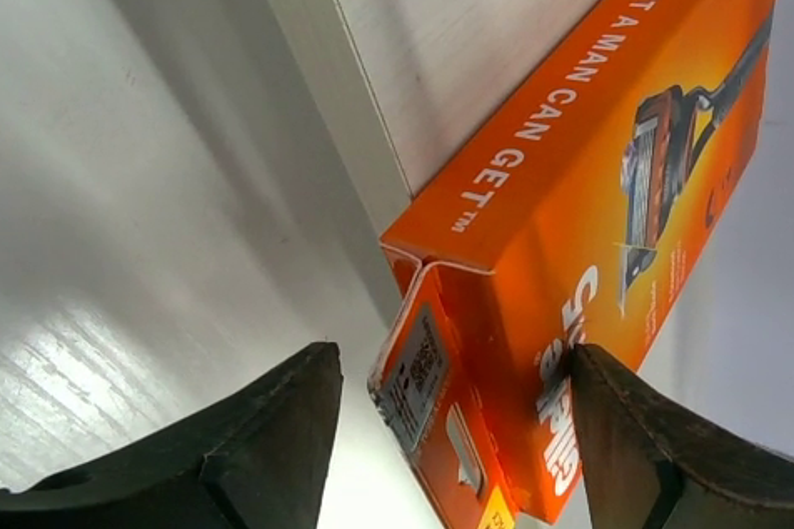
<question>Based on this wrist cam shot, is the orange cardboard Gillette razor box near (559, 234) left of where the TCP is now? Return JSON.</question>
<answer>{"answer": false}</answer>
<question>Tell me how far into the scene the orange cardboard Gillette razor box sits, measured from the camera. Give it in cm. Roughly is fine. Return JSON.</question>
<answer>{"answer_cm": 12}</answer>
